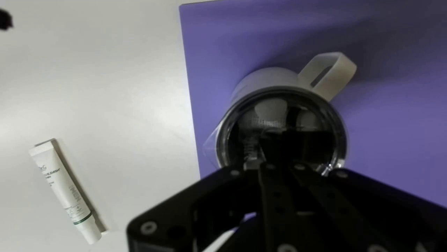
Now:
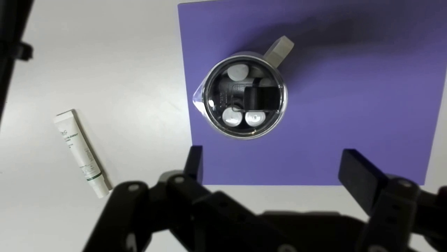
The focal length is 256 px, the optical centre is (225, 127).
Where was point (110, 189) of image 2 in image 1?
[103, 231]
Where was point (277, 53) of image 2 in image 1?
[332, 80]
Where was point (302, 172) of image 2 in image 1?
hidden
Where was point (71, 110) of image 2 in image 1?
[51, 140]
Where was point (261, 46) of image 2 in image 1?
[294, 59]
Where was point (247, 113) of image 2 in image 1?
hidden
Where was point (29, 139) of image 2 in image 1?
[4, 173]
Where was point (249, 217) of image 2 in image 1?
on the gripper
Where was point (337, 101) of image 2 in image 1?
[395, 132]
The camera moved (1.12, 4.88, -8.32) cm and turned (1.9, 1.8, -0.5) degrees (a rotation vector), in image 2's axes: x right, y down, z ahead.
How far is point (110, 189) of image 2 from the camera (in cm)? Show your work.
Same point in image 1: (103, 231)
Lens distortion: small
Without the rotation = (103, 231) rotated by (-1.9, -1.8, 0.5) degrees = (90, 242)
Parallax in y = 242 - 189 = 53 px
Pixels from centre = 242 - 127 = 115 px
Depth = (focal length * move down - pixels from centre * move ahead) / parallax = (256 * 4.88 - 115 * (-8.32)) / 53 = (1249.28 - (-956.8)) / 53 = 2206.08 / 53 = 41.6 cm
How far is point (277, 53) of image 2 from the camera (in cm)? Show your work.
Same point in image 1: (332, 80)
Lens distortion: small
Without the rotation = (332, 80) rotated by (-1.9, -1.8, 0.5) degrees = (322, 90)
Parallax in x = 322 - 277 = 45 px
Pixels from centre = 322 - 225 = 97 px
Depth = (focal length * move right - pixels from centre * move ahead) / parallax = (256 * 1.12 - 97 * (-8.32)) / 45 = (286.72 - (-807.04)) / 45 = 1093.76 / 45 = 24.3 cm
